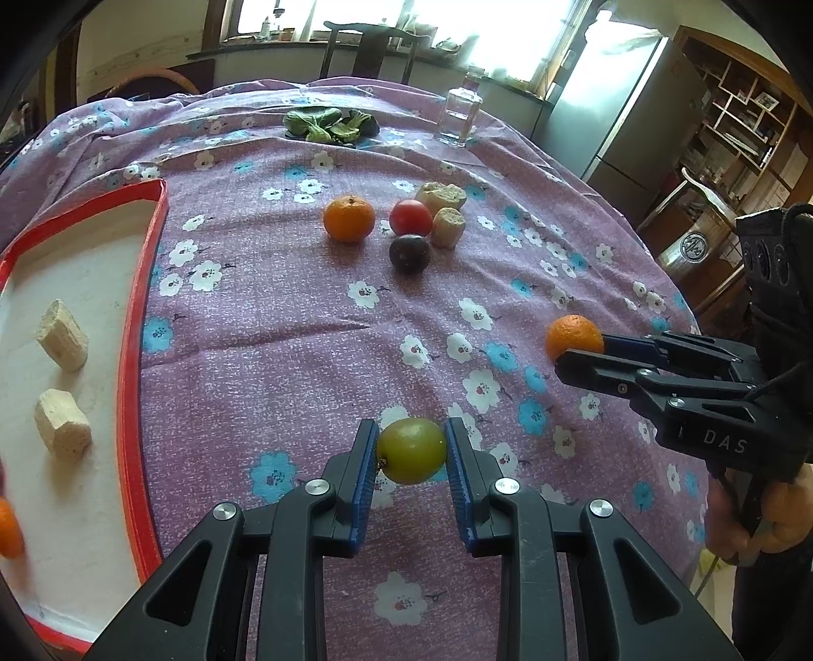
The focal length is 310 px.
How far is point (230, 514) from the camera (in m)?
0.063
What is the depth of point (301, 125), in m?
0.290
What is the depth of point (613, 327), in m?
0.249
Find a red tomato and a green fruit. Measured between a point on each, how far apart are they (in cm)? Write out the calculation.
Red tomato: pixel (410, 216), depth ~ 21.3 cm
Green fruit: pixel (410, 450), depth ~ 10.6 cm
Offset in the image plane ~ 13.1 cm
Depth offset = 21.3 - 10.6 = 10.7 cm
Straight-line distance = sqrt(offset in the image plane**2 + depth offset**2) = sqrt(13.1**2 + 10.7**2) = 16.9 cm
